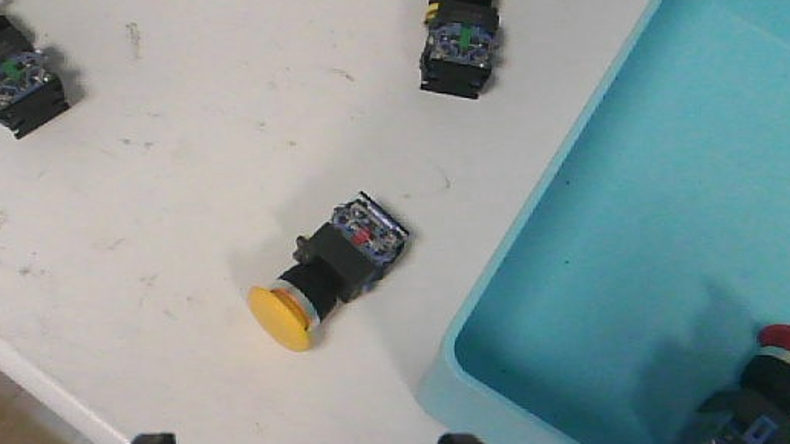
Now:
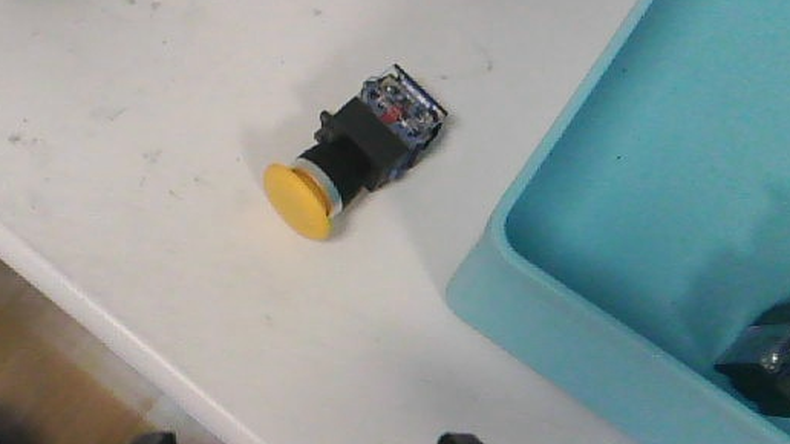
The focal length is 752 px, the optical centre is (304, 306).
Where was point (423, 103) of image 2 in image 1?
[387, 225]
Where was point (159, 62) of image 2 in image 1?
[153, 195]
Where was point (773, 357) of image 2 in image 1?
[713, 443]
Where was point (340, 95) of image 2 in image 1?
[314, 219]
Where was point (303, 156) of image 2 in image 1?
[282, 278]
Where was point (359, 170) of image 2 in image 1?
[333, 287]
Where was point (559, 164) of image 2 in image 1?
[514, 270]
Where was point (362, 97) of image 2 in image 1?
[333, 222]
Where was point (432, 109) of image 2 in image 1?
[395, 230]
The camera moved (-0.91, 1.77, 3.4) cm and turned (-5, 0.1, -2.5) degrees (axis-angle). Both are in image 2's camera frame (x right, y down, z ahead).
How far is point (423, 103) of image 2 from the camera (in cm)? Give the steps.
Same point in image 1: (387, 225)
Lens distortion: small
With the camera's turn undone = (387, 225) rotated by (5, -0.1, 2.5) degrees = (392, 162)
Shift in y = 162 - 103 = 59 px
Pixels from centre = 162 - 306 = -144 px
Depth = (focal length * move down - pixels from centre * move ahead) / shift = (752 * 1.77 - (-144) * 3.4) / 59 = (1331.04 - (-489.6)) / 59 = 1820.64 / 59 = 30.9 cm
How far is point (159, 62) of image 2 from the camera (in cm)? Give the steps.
Same point in image 1: (153, 195)
Lens distortion: small
With the camera's turn undone = (153, 195) rotated by (5, -0.1, 2.5) degrees = (156, 120)
Shift in y = 120 - 62 = 58 px
Pixels from centre = 120 - 306 = -186 px
Depth = (focal length * move down - pixels from centre * move ahead) / shift = (752 * 1.77 - (-186) * 3.4) / 58 = (1331.04 - (-632.4)) / 58 = 1963.44 / 58 = 33.9 cm
